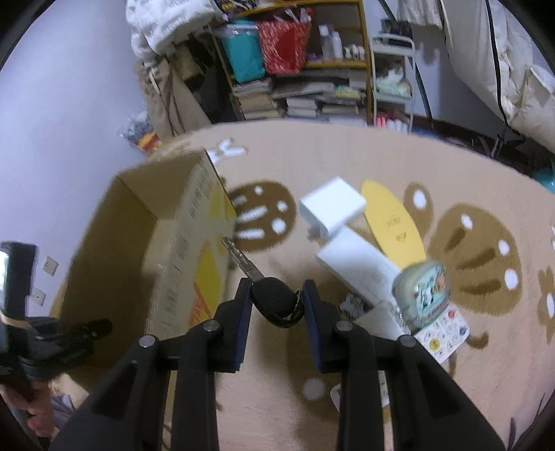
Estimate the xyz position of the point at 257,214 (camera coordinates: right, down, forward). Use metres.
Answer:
(-0.024, -0.020, 0.273)

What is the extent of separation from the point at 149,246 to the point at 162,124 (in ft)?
3.19

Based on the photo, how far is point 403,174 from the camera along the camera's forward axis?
0.26 meters

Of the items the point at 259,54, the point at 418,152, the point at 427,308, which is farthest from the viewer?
the point at 259,54

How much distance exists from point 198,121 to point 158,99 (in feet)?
0.87

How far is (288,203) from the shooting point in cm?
27.3

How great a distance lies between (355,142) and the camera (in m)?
0.32

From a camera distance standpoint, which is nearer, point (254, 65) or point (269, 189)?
point (269, 189)

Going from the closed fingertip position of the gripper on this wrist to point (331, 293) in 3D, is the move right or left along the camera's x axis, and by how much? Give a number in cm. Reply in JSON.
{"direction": "right", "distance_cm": 5.3}

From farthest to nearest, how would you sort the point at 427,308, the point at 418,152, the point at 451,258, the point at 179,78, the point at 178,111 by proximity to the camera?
the point at 178,111, the point at 179,78, the point at 418,152, the point at 451,258, the point at 427,308

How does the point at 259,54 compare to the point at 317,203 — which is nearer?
the point at 317,203

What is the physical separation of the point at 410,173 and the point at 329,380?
28.5 cm

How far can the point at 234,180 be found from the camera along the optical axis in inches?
12.52

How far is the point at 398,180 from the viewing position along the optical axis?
258 mm

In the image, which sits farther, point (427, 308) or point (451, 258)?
point (451, 258)

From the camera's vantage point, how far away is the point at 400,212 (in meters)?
0.23

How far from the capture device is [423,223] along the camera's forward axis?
213 mm

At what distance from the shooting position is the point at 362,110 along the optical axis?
86.3 centimetres

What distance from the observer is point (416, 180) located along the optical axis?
25.1 centimetres

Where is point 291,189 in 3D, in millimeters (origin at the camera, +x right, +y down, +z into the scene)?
(20, -56, 286)

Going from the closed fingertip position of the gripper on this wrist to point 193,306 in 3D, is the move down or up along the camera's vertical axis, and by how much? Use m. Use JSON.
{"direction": "down", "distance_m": 0.025}

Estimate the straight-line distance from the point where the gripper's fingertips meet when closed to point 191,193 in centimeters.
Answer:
10.4

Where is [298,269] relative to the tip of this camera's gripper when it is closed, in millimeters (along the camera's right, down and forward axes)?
(22, 4, 93)

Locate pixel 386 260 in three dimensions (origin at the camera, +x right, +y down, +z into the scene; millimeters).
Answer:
(111, 30, 196)

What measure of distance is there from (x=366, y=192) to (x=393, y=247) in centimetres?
8.2

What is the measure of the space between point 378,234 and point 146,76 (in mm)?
1184

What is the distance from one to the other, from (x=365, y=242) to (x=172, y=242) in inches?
7.15
